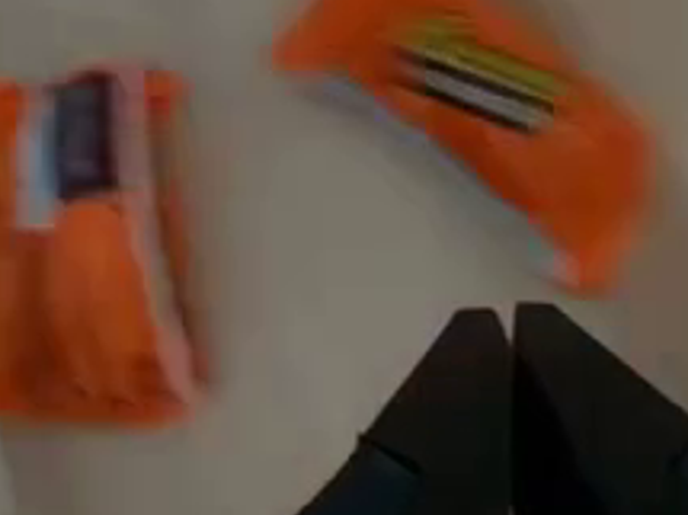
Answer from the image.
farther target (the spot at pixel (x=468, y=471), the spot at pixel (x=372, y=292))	the spot at pixel (x=372, y=292)
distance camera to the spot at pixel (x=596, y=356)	0.089 metres
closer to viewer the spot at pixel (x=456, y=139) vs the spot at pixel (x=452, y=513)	the spot at pixel (x=452, y=513)
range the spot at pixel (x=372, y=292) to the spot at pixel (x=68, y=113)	0.068 metres
